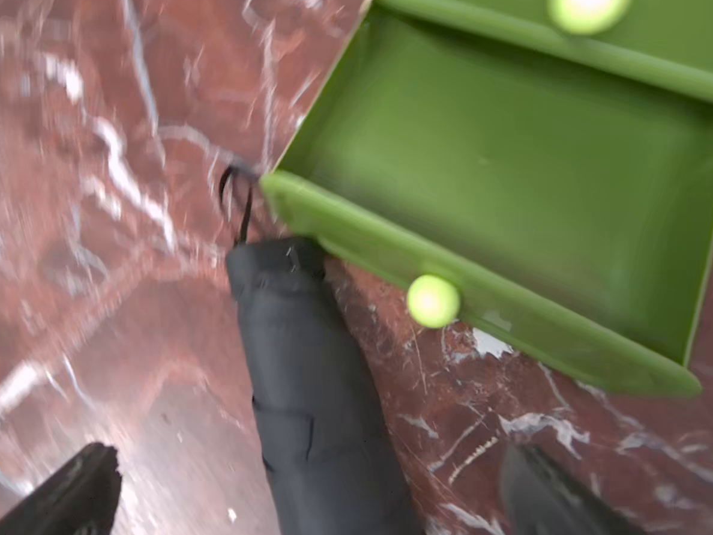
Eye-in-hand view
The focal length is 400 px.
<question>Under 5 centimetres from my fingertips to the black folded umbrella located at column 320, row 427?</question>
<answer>no</answer>
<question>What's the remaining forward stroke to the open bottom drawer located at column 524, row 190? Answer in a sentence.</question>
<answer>The forward offset of the open bottom drawer located at column 524, row 190 from the gripper's fingertips along the gripper's axis is 16.5 centimetres.</answer>
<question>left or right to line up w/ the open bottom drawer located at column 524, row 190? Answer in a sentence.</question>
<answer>To bring the tool in line with the open bottom drawer located at column 524, row 190, nudge it right.</answer>
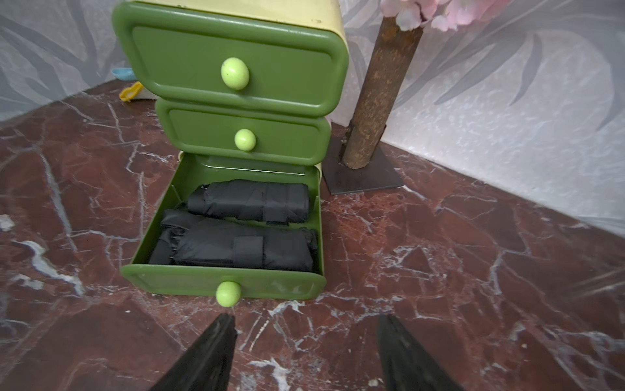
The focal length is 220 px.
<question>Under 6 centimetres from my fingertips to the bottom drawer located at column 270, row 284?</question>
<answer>no</answer>
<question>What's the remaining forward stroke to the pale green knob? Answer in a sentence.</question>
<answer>The forward offset of the pale green knob from the gripper's fingertips along the gripper's axis is 9.0 centimetres.</answer>
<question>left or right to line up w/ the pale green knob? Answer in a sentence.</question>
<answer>To bring the tool in line with the pale green knob, nudge it left.</answer>
